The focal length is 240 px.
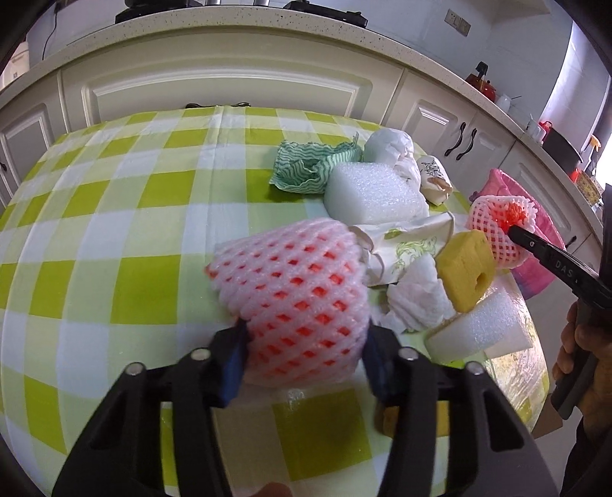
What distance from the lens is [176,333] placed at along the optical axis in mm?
134

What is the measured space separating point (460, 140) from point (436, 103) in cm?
16.3

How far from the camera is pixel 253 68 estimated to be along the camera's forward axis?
330 millimetres

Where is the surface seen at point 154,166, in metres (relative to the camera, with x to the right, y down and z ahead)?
(-0.178, -0.101, 0.225)

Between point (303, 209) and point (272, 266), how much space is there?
0.128m

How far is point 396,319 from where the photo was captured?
15.9 cm

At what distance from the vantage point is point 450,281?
0.156 metres

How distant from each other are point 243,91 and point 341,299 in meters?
0.440

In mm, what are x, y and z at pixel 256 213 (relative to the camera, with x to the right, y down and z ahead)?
(-44, -35, 211)

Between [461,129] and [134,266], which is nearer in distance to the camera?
[134,266]

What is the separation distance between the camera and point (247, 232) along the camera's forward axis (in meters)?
0.196

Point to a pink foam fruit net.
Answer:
[295, 291]

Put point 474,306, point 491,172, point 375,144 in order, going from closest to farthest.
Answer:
point 474,306
point 375,144
point 491,172

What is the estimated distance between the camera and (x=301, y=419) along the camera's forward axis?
12.0 cm

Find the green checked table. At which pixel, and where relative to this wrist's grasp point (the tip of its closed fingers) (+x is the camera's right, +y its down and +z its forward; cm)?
(126, 214), offset (-17.2, -7.1, 4.8)

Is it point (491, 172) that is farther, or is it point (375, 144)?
point (491, 172)

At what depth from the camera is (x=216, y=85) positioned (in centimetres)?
33.8

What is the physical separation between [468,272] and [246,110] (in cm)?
40.8

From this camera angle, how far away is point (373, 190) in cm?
18.7
